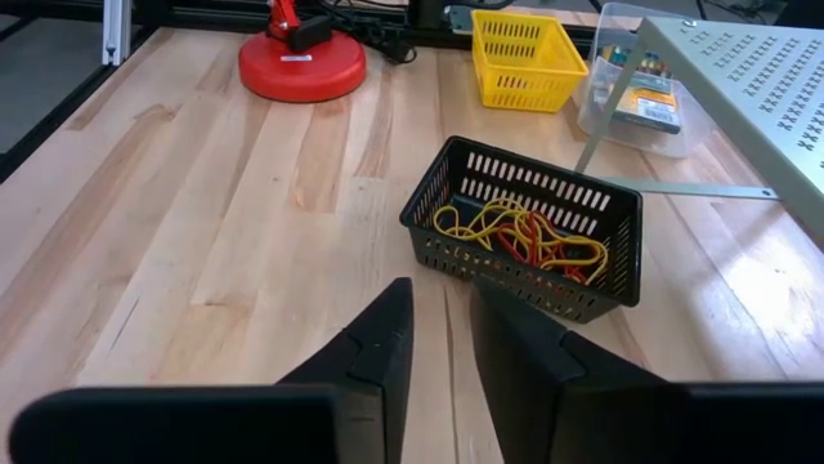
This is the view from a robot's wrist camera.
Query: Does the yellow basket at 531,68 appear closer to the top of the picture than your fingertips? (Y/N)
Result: Y.
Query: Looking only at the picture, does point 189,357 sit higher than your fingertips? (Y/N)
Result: N.
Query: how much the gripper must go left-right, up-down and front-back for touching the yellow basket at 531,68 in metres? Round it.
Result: To get to the yellow basket at 531,68: 0.12 metres to the right, 0.06 metres up and 0.38 metres forward.
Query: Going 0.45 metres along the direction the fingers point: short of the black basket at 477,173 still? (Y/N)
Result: N
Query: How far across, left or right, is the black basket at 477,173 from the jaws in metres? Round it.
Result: My estimate is 0.04 metres to the right.
